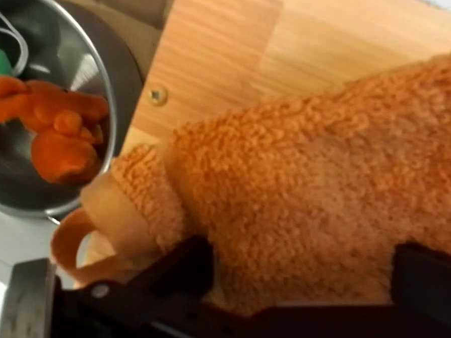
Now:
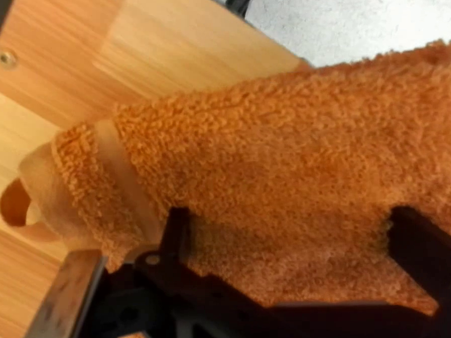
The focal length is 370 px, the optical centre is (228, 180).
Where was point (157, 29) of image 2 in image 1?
[322, 32]
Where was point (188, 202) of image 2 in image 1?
moved
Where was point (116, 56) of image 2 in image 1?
[277, 71]
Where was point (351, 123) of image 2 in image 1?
moved
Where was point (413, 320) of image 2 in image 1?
on the gripper
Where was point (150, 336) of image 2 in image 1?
on the gripper
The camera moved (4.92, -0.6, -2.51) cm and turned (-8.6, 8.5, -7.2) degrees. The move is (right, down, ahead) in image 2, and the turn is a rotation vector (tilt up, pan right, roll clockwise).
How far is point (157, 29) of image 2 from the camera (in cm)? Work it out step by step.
Match in image 1: (322, 32)
Lens distortion: small
Without the rotation = (322, 32) rotated by (8.6, -8.5, 7.2) degrees = (292, -21)
Disparity in x = 292 − 157 = 135 px
Pixels from centre = 292 − 228 = 64 px
Depth = (focal length × move right − pixels from centre × move ahead) ÷ disparity = (370 × 4.92 − 64 × (-2.51)) ÷ 135 = (1820.4 − (-160.64)) ÷ 135 = 1981.04 ÷ 135 = 14.7 cm
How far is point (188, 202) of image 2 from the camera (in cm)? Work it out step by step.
Match in image 1: it moved, so can't triangulate
Depth ≈ 15.1 cm
